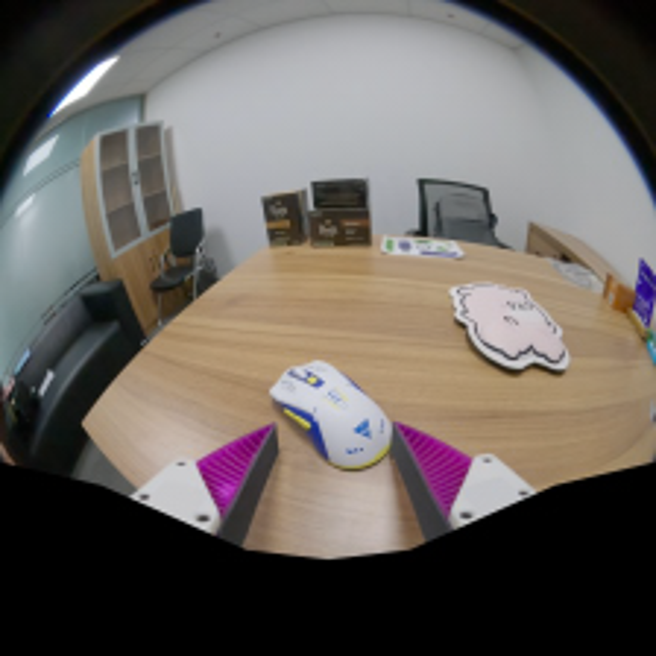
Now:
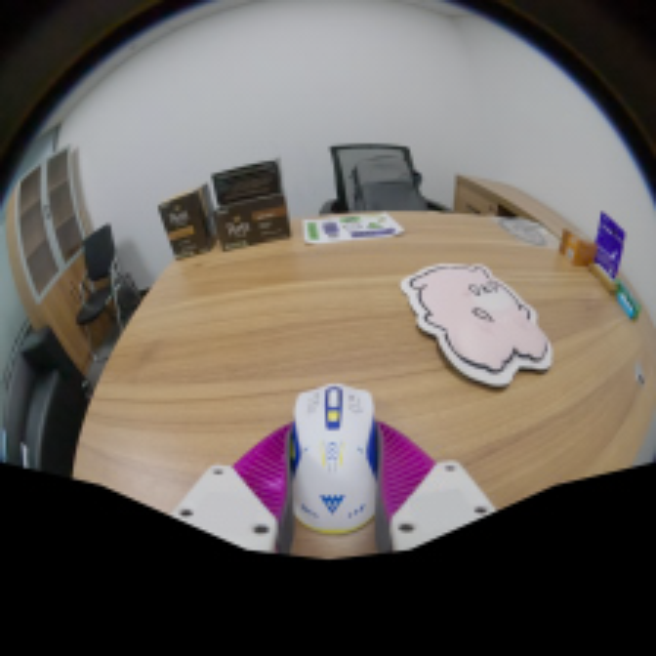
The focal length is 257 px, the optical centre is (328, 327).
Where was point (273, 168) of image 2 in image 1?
[363, 186]
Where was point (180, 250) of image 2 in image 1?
[275, 238]
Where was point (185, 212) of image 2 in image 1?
[285, 208]
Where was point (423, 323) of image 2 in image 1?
[458, 315]
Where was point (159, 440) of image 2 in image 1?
[226, 354]
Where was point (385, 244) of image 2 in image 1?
[446, 263]
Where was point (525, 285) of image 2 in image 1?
[559, 312]
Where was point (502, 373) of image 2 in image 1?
[516, 361]
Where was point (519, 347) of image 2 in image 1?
[537, 346]
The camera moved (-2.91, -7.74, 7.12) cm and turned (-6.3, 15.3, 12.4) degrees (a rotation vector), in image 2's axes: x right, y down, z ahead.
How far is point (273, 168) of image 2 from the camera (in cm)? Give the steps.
Same point in image 1: (363, 186)
Lens distortion: too large to triangulate
Estimated depth ≈ 40.6 cm
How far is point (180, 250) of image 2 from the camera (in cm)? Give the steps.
Same point in image 1: (275, 238)
Lens distortion: too large to triangulate
Estimated depth ≈ 48.7 cm
